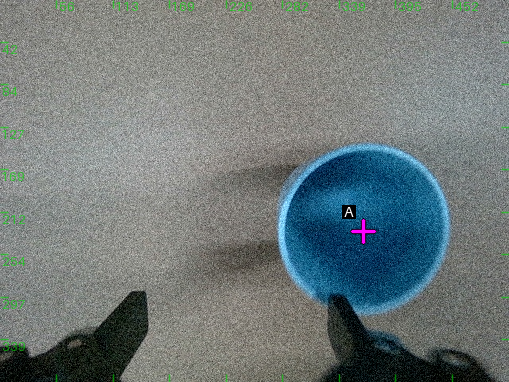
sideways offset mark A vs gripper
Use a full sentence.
For the fingers to line up with mark A, the hand should shift 8.6 cm to the right.

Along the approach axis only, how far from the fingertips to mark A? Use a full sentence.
Moving straight along its axis, the tool tip reaches the level of mark A after 5.7 cm.

